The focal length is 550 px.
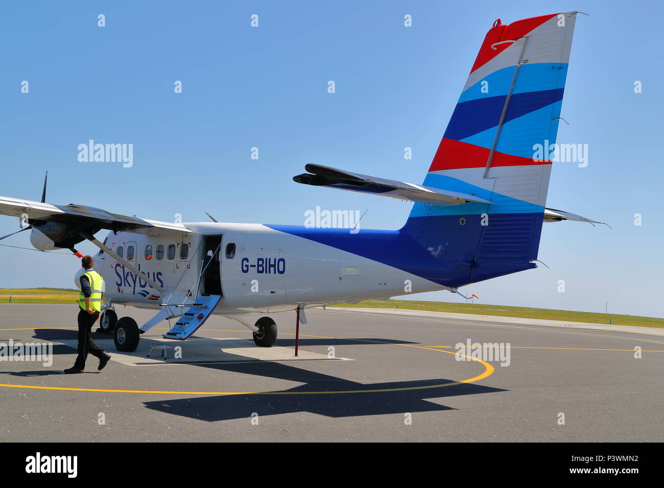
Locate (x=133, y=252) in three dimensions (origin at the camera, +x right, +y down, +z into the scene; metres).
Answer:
(-6.44, 0.27, 17.75)

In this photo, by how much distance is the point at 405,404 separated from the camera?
9367mm

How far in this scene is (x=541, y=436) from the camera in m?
7.45

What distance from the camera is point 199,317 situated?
14344 millimetres

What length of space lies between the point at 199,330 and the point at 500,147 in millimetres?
15853

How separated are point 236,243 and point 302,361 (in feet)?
12.0

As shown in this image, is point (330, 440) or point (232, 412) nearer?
point (330, 440)

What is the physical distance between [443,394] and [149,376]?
19.4ft

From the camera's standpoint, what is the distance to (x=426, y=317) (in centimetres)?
3909

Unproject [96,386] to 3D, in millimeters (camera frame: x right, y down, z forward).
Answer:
(-4228, 2566, 9859)

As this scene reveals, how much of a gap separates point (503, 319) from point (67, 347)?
108ft

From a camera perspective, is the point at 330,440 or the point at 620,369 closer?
the point at 330,440

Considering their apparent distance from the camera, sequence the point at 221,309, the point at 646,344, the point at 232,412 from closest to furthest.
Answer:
the point at 232,412 → the point at 221,309 → the point at 646,344

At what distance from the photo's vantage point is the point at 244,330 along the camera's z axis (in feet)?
78.7

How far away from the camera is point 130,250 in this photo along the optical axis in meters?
17.9

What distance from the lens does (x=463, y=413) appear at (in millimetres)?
8758

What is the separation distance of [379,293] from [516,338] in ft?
45.5

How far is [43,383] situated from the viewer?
9953 mm

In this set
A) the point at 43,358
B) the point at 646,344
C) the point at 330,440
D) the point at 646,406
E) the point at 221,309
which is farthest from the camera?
the point at 646,344

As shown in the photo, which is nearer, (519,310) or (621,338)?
(621,338)

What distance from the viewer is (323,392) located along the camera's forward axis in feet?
33.6

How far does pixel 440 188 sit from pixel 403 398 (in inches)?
186

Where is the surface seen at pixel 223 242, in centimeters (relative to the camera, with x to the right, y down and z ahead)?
(-303, -4, 1529)
